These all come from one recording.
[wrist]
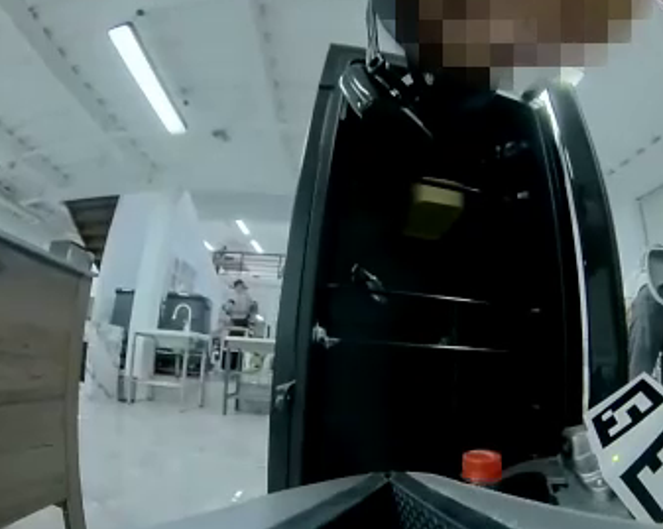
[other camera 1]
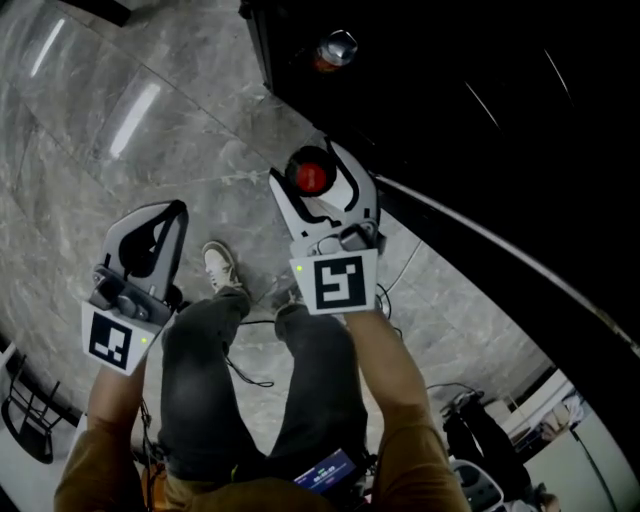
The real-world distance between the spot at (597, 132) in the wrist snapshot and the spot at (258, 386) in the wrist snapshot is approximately 4.66 metres.
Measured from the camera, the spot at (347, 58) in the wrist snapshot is 0.44 metres away.
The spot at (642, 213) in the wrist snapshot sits 2.39 metres from the camera.
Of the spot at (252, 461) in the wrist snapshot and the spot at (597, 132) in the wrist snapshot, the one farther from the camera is the spot at (597, 132) in the wrist snapshot.
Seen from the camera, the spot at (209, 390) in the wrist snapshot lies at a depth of 3.33 metres.
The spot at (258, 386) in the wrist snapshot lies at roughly 3.24 metres from the camera.
